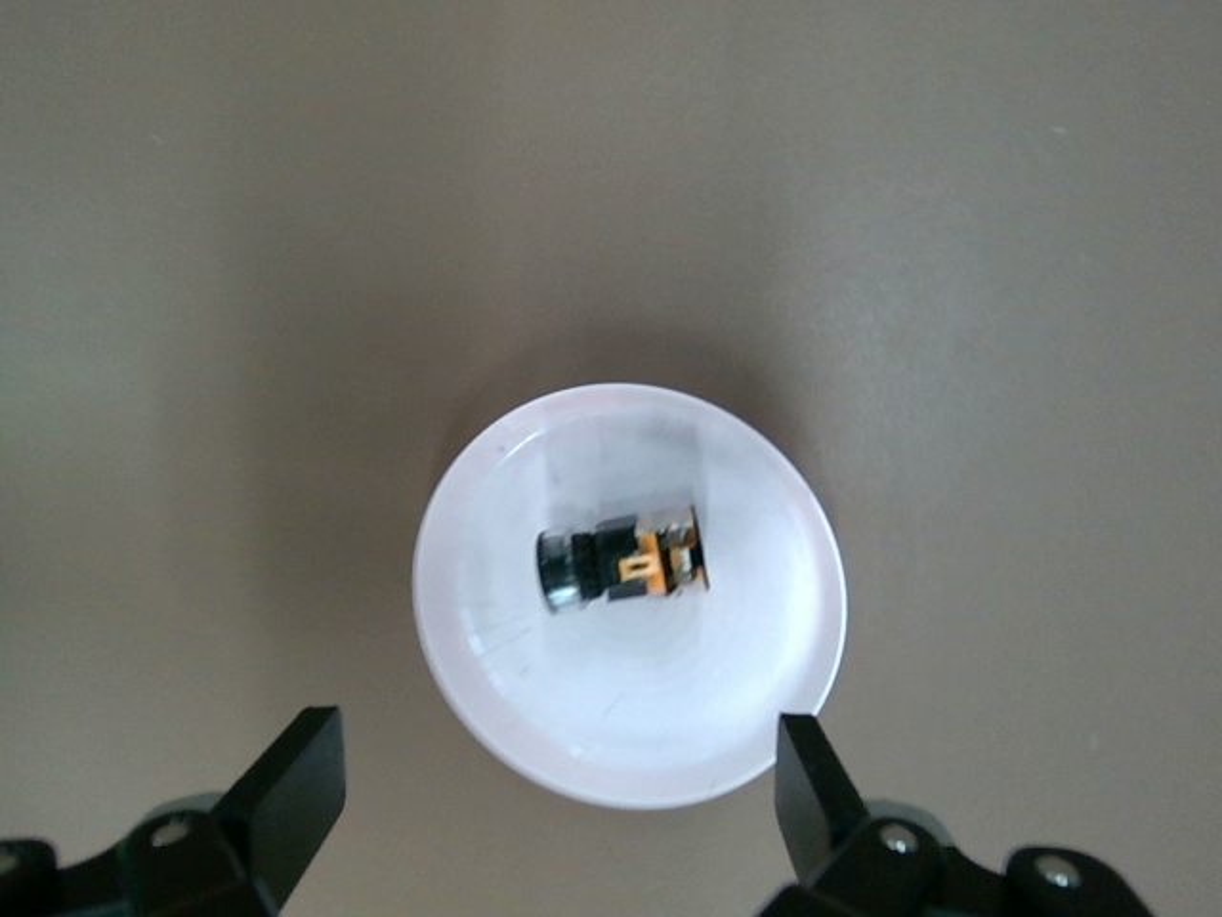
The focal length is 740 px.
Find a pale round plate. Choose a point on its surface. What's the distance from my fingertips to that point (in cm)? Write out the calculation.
Where the fingertips would meet: pixel (567, 730), depth ≈ 16.4 cm
Pale round plate: pixel (634, 702), depth ≈ 33.4 cm
Ahead = object depth − fingertip depth = 33.4 − 16.4 = 17.0 cm
Right of the fingertips ≈ 1.9 cm
Down from the fingertips ≈ 4.9 cm
Straight-line distance = √(ahead² + right² + down²) = √(17.0² + 1.9² + 4.9²) = 17.8 cm
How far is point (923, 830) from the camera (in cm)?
10.5
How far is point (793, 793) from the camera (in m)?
0.133
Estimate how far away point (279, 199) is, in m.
0.336
